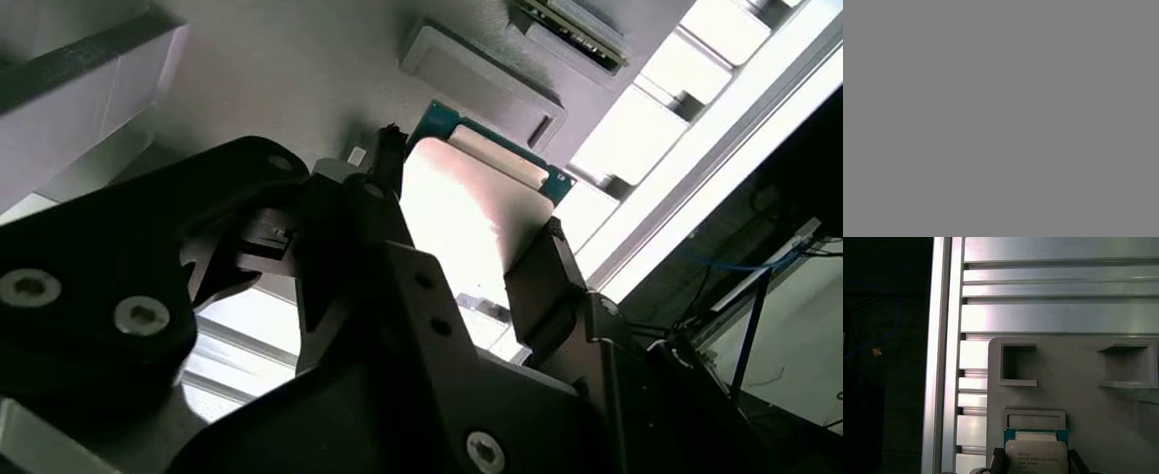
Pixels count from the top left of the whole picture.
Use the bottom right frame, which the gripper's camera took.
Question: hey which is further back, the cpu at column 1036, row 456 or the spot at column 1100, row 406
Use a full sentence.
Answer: Of the cpu at column 1036, row 456 and the spot at column 1100, row 406, the more distant from the viewpoint is the spot at column 1100, row 406.

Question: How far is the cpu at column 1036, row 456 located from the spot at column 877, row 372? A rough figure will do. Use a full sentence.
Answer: A string stretched from the cpu at column 1036, row 456 to the spot at column 877, row 372 would measure 48 inches.

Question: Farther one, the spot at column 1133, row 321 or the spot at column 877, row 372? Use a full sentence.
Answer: When the spot at column 1133, row 321 and the spot at column 877, row 372 are compared by camera distance, the farther is the spot at column 877, row 372.

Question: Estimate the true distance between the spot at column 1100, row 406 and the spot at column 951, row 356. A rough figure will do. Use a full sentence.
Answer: The real-world distance between the spot at column 1100, row 406 and the spot at column 951, row 356 is approximately 6 inches.

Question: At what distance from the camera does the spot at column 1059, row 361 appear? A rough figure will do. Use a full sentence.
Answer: Measured from the camera, the spot at column 1059, row 361 is 8 inches away.

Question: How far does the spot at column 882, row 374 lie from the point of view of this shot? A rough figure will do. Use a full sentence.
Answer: The spot at column 882, row 374 lies at roughly 44 inches from the camera.

